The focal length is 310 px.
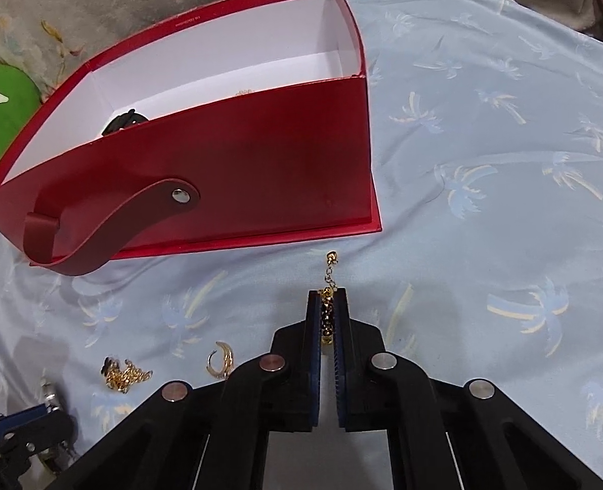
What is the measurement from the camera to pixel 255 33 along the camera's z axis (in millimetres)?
284

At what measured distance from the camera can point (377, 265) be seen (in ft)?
0.52

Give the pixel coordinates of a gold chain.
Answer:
(329,274)

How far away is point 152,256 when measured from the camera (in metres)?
0.20

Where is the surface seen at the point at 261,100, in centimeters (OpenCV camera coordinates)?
(-1.6, -5.3, 10.8)

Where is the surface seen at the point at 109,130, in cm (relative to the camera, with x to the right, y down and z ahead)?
(-19.4, -10.9, 25.5)

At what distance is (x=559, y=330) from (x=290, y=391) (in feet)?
0.46

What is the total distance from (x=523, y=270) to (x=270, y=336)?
138 mm

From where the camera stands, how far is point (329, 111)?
11.2 cm

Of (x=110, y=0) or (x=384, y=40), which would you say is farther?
(x=110, y=0)

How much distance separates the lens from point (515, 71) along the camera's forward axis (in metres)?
0.24

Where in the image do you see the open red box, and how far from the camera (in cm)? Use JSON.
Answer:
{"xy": [250, 177], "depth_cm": 14.3}

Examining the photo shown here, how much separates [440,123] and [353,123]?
13.5 centimetres

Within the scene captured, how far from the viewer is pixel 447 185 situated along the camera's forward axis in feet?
0.58

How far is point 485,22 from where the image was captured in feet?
0.89

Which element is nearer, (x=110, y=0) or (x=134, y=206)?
(x=134, y=206)

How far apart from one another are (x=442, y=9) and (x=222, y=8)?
0.891 feet

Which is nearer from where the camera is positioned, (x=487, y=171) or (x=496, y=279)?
(x=496, y=279)

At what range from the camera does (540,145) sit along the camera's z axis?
0.18 metres
